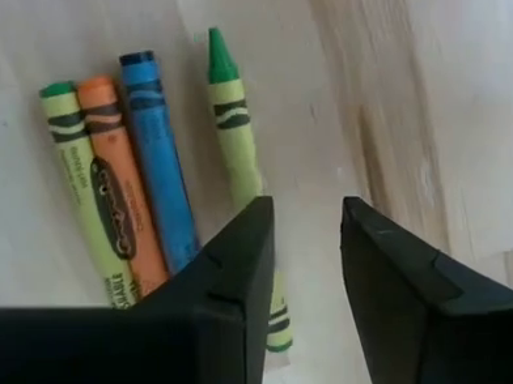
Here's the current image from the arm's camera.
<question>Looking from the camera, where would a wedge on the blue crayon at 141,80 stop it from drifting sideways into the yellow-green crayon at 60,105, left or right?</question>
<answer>Left.</answer>
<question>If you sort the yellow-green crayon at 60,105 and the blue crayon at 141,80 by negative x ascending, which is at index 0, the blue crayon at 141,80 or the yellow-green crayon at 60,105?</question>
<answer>The blue crayon.</answer>
